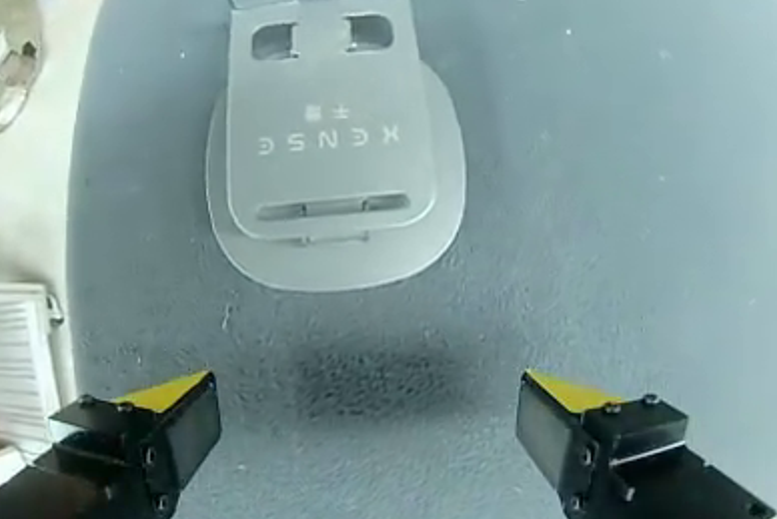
In the real world, how wide is the metal phone stand @ <333, 153>? (in millimetres) 88
